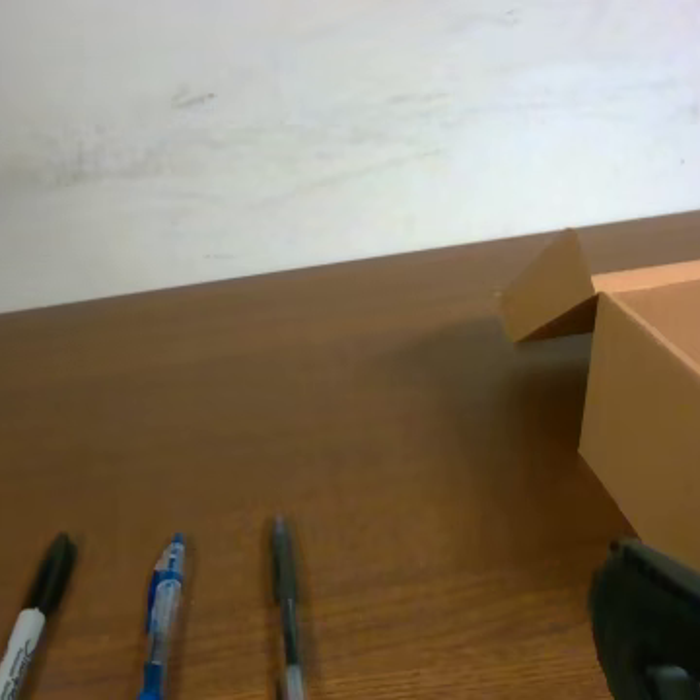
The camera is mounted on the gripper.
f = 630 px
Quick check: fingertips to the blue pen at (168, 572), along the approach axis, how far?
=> 155 millimeters forward.
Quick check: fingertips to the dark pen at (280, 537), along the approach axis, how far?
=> 172 millimeters forward.
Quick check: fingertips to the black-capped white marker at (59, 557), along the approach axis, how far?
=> 172 millimeters forward.
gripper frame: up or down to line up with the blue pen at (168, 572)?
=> The gripper should go down.
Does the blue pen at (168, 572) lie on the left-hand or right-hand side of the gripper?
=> Left, no doubt.
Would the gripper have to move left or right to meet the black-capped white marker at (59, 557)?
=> Easy: left.
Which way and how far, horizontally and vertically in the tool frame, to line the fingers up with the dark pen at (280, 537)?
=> The gripper should go 8 millimeters left and 150 millimeters down.
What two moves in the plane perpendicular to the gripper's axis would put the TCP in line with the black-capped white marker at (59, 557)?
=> Move 121 millimeters left and 164 millimeters down.
